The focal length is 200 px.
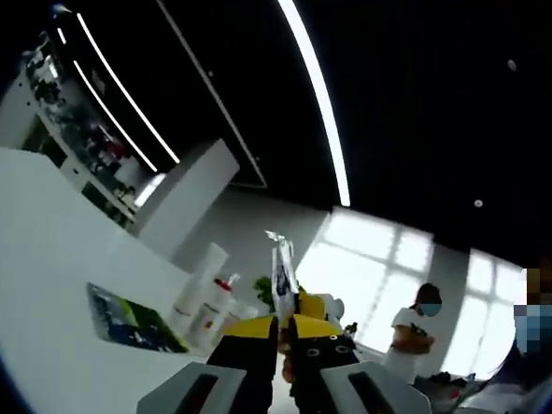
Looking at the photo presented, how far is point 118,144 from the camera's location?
3873 mm

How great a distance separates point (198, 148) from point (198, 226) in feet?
5.551

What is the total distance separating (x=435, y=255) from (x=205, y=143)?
4.074 m

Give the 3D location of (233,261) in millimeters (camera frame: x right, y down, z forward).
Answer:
(-694, 889, 3120)

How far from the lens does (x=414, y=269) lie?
2.074 m

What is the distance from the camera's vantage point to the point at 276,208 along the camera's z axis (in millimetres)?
3578

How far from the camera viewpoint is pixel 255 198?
395.8 centimetres

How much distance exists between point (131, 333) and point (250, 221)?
3422 mm

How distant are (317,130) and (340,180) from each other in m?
0.703

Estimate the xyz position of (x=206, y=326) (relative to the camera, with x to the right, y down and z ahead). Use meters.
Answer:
(-0.124, 0.207, 0.286)

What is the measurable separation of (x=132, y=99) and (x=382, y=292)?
5.961 m

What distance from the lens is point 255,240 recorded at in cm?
326.5

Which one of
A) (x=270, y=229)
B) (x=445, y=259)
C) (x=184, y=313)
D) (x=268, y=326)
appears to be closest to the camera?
(x=268, y=326)

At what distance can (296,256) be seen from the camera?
2.819 m

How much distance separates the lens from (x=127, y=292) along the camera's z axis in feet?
0.886

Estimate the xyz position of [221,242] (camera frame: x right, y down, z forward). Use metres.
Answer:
(-0.986, 0.641, 3.467)

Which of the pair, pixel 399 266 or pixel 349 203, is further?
pixel 349 203

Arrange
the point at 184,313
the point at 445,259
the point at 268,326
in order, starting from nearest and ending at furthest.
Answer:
the point at 268,326, the point at 184,313, the point at 445,259

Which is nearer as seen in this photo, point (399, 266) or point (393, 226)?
point (399, 266)

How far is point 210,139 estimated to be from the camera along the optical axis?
3209 mm

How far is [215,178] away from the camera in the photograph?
10.290ft

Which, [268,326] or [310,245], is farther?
[310,245]

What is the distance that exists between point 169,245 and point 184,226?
1.266ft
